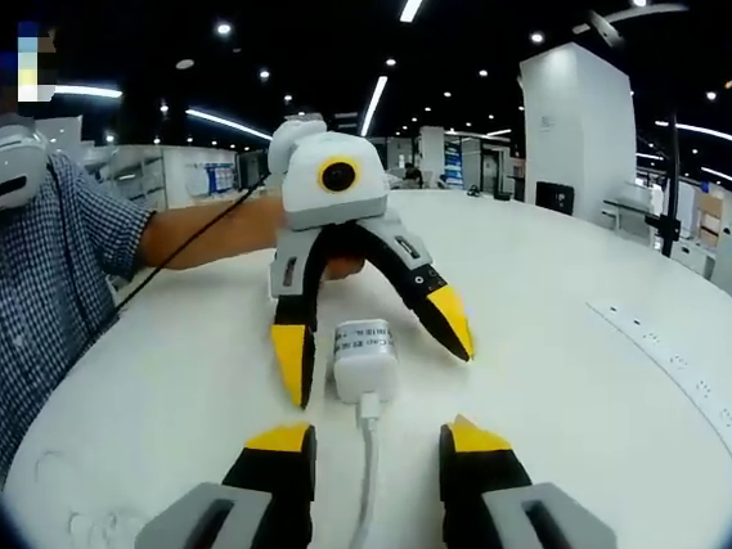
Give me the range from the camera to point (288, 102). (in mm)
4316
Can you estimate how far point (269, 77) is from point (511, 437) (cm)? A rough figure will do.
478
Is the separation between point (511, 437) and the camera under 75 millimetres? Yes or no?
no
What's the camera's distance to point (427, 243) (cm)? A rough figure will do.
45
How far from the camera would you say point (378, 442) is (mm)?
118
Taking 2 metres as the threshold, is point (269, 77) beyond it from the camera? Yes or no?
yes
